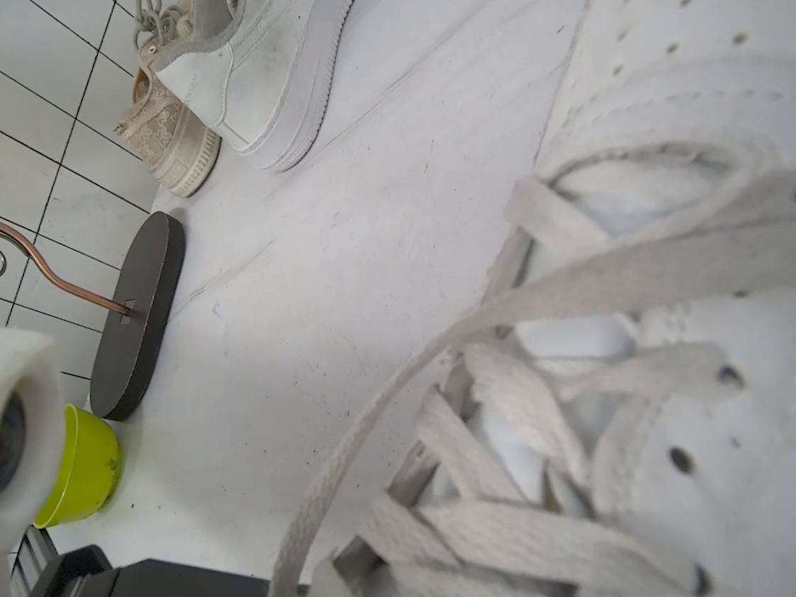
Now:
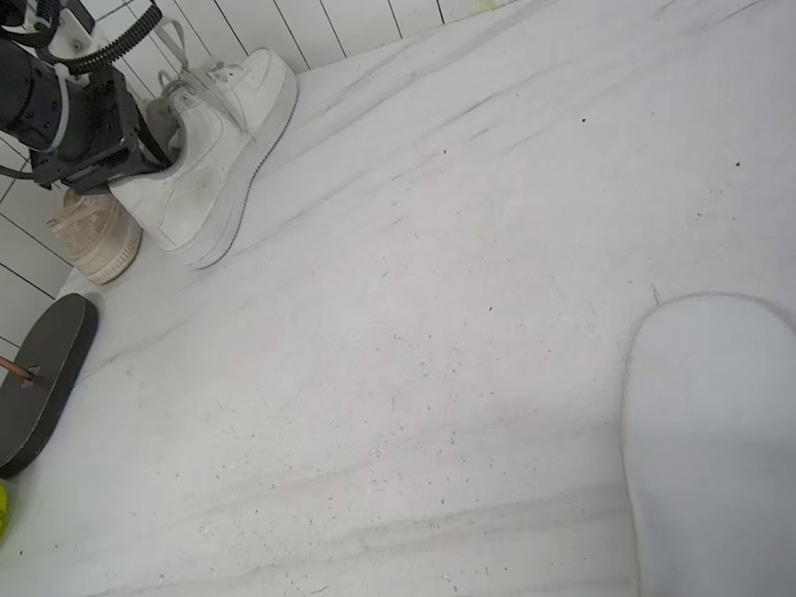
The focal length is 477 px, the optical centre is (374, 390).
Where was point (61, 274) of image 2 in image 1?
[152, 188]
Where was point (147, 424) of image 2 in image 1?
[234, 377]
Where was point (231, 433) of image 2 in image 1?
[323, 404]
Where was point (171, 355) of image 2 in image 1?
[256, 289]
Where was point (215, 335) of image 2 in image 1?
[303, 263]
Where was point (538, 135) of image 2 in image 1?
out of view
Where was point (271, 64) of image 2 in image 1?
out of view
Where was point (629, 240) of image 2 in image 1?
out of view
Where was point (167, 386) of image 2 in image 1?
[253, 330]
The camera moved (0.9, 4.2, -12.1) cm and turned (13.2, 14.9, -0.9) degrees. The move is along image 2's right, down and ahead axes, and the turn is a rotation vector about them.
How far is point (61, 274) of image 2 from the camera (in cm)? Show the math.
Match in image 1: (152, 188)
Lens distortion: small, but non-square pixels can throw off triangulation
Depth by eye ~ 69.2 cm
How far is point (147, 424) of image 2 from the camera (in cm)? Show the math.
Match in image 1: (234, 377)
Lens distortion: small
With the camera's turn undone = (234, 377) rotated by (-13.2, -14.9, 0.9) degrees = (78, 491)
Shift in x = 78 - 147 = -69 px
Pixels from centre = 78 - 374 = -296 px
Depth = (focal length * move right - pixels from centre * move ahead) / shift = (477 * 0.9 - (-296) * (-12.1)) / (-69) = (429.3 - 3581.6) / (-69) = -3152.3 / (-69) = 45.7 cm
